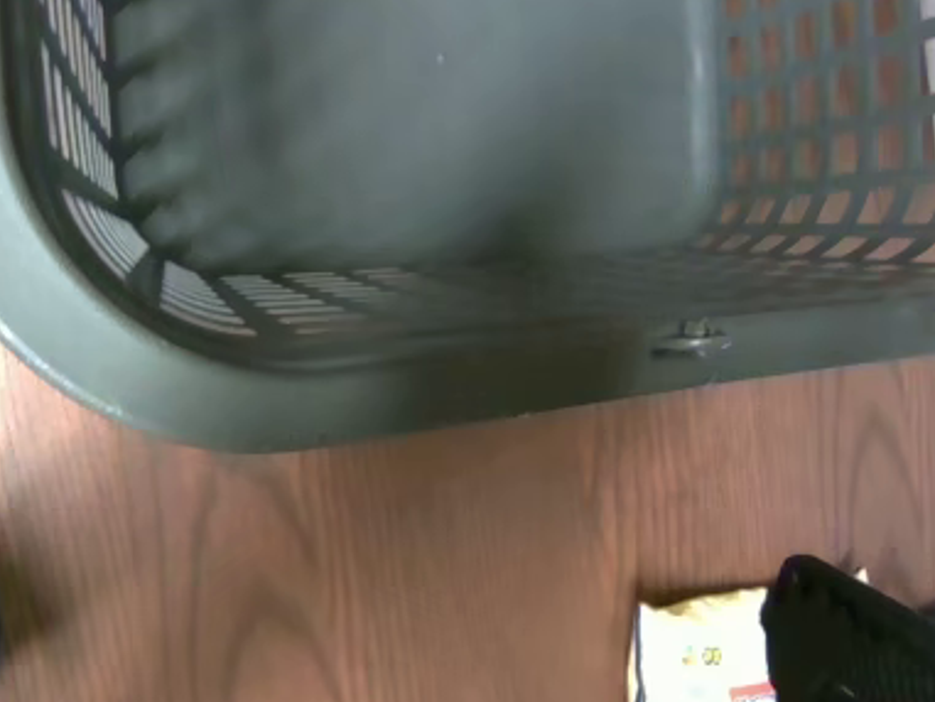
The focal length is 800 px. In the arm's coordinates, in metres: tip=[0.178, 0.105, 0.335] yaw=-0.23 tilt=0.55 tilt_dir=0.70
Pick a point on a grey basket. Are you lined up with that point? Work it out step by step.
Grey basket: at (403, 153)
Going straight down, the gripper lands at: (238, 469)
Offset right in the picture ~ 0.132 m
Offset up in the picture ~ 0.118 m
Picture right, in the arm's axes = (cos(yaw), sin(yaw)) = (cos(-0.23), sin(-0.23)) = (0.974, -0.228)
Picture up, in the arm's axes = (-sin(yaw), cos(yaw)) = (0.228, 0.974)
Move = offset right * picture right + offset up * picture up = 0.132 * (0.974, -0.228) + 0.118 * (0.228, 0.974) = (0.155, 0.085) m
New position = tip + move = (0.178, 0.105) + (0.155, 0.085) = (0.333, 0.190) m
Distance to move = sqrt(0.155**2 + 0.085**2) = 0.177 m
Lined up (within 0.02 m)? 0.177 >= 0.02, so no
